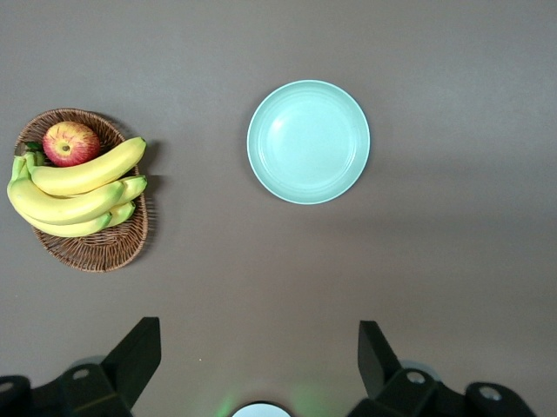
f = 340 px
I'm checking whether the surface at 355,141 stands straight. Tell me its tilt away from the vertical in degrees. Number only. 64
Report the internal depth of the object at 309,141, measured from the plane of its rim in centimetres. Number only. 1.7
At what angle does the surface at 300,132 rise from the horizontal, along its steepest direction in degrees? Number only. 0
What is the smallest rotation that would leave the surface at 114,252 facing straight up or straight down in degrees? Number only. 29
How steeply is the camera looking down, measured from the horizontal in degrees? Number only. 76
